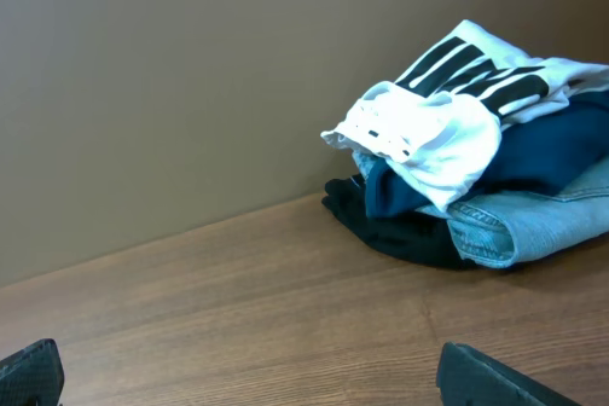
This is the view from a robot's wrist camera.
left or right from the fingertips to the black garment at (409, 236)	right
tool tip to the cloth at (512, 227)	287 millimetres
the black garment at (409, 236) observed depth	376 millimetres
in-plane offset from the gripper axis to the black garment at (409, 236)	143 millimetres right, 102 millimetres down
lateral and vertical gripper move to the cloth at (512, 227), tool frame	196 millimetres right, 62 millimetres down
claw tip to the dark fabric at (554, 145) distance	350 millimetres
